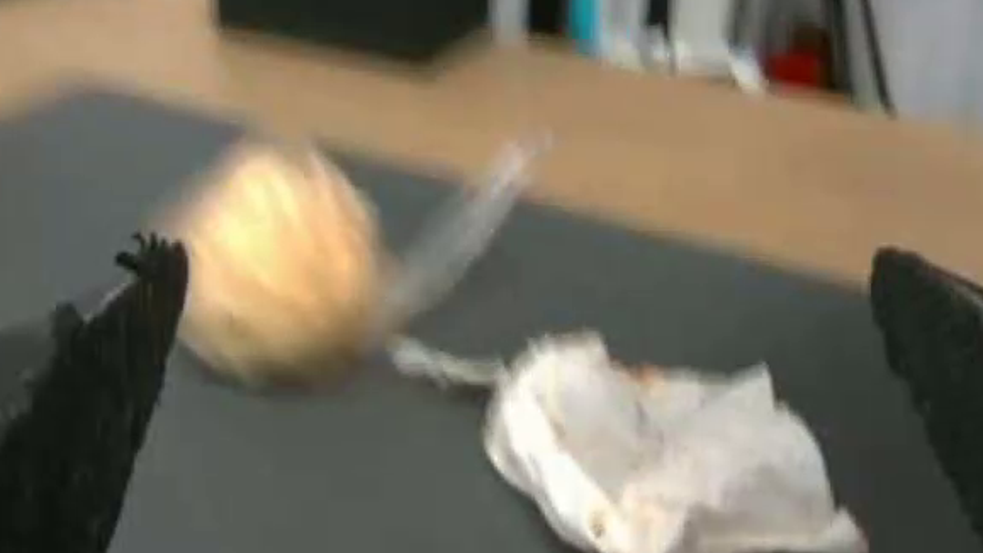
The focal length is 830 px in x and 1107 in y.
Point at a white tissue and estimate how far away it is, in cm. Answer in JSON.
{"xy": [681, 475], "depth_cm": 24.9}
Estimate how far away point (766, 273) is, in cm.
39.8
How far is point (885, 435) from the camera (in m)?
0.308
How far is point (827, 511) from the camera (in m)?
0.241
